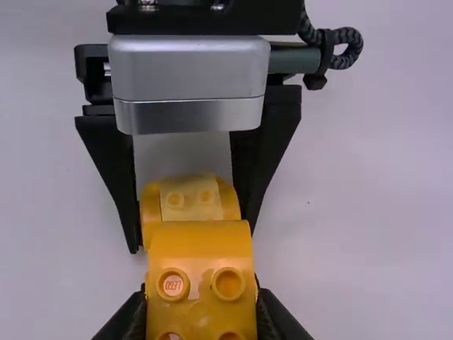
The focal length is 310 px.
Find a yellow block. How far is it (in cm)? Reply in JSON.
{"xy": [201, 287], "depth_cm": 8.9}
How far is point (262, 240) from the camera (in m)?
0.199
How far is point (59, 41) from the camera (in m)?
0.263
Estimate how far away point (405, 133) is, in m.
0.252
